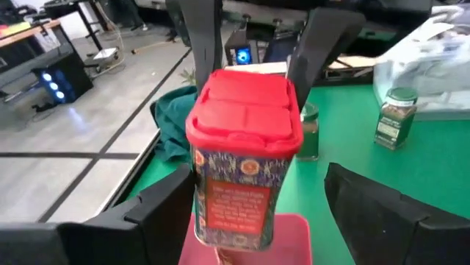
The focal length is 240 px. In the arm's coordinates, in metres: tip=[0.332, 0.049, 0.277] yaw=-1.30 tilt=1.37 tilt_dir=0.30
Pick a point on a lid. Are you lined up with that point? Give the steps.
Lid: pixel (294, 136)
Where the gripper would land, going straight down: (258, 176)
Error right in the image ≈ 0.016 m
Error up in the image ≈ -0.005 m (measured in the arm's xy plane; from this camera angle, the point appears above the landing spot)
Image right, in the arm's axes = (cos(yaw), sin(yaw)) = (cos(-1.30), sin(-1.30)) = (0.267, -0.964)
Image up, in the arm's axes = (-sin(yaw), cos(yaw)) = (0.964, 0.267)
Move = error right * image right + error up * image up = 0.016 * (0.267, -0.964) + (-0.005) * (0.964, 0.267) = (-0.001, -0.017) m
Goal = tip + move = (0.332, 0.049) + (-0.001, -0.017) = (0.331, 0.032) m
Length of the move = sqrt((-0.001)^2 + (-0.017)^2) = 0.017 m
Lined up (within 0.02 m)? 0.017 < 0.02, so yes
